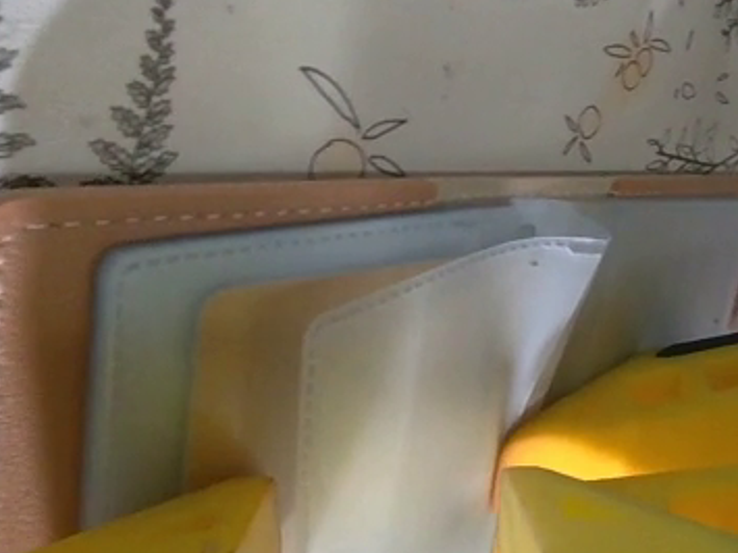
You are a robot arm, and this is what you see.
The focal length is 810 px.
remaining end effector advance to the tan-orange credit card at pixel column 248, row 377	0.005 m.
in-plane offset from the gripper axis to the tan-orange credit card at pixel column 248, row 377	Left by 0.016 m / up by 0.015 m.
